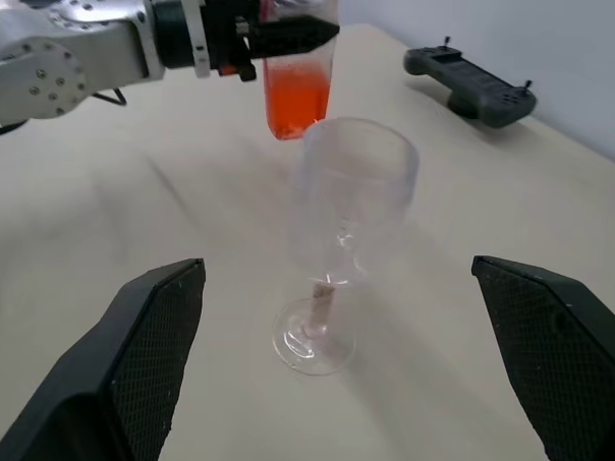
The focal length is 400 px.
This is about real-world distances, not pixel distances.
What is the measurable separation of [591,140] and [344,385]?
548mm

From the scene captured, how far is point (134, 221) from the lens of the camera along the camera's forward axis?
0.382m

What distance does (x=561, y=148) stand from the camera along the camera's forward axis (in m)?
0.582

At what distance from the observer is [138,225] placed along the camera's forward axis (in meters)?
0.379

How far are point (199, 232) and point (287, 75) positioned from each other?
16.4cm

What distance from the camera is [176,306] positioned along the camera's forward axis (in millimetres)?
82

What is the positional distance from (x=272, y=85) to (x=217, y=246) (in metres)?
0.151

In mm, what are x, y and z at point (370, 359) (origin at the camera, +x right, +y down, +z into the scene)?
(47, 97, 302)

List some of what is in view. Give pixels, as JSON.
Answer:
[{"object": "orange drink", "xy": [295, 100]}]

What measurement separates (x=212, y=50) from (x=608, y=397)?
12.87 inches

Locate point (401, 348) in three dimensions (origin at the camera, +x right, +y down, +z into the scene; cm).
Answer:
(7.3, 9.2, 31.1)

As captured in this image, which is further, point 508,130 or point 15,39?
point 508,130

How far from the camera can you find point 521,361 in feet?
0.272

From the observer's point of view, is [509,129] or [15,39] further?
[509,129]

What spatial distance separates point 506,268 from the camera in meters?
0.092

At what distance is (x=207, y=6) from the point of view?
0.298m

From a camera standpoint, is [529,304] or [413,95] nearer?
[529,304]

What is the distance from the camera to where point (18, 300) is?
30.8 centimetres
